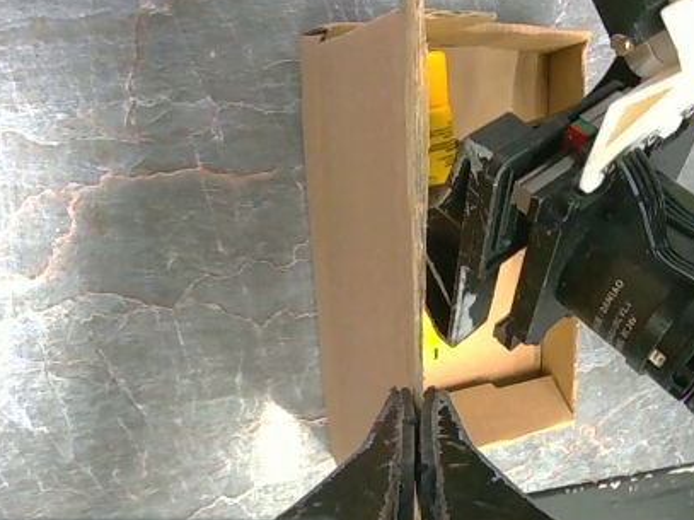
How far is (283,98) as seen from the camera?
294 mm

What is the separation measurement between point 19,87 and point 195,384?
13.5cm

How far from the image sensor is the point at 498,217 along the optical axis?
200mm

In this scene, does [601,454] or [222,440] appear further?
[601,454]

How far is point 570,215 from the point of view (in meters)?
0.188

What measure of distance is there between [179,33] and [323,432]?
0.190 meters

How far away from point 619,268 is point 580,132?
0.044 metres

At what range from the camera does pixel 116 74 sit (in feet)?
0.887

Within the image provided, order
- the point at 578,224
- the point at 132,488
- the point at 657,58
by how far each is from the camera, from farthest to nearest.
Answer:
the point at 132,488 > the point at 578,224 > the point at 657,58

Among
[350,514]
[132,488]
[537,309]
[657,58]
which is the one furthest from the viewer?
[132,488]

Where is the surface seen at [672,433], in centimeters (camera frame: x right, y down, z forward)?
(22.8, 12.1, 43.6)

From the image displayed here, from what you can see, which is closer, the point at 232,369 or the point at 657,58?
the point at 657,58

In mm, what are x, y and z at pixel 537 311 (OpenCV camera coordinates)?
(66, 18, 223)

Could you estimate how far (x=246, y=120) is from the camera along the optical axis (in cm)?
29.0

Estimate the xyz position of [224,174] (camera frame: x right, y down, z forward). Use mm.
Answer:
(-50, -35, 292)

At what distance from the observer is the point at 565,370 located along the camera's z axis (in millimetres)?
346

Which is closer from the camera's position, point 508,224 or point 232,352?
point 508,224

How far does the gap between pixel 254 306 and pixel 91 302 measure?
67mm

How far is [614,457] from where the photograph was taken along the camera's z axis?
418 millimetres

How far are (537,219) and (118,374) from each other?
0.193 metres

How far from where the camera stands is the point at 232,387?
1.024ft

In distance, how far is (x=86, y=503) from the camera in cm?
29.8

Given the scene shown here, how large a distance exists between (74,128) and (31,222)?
0.039 m
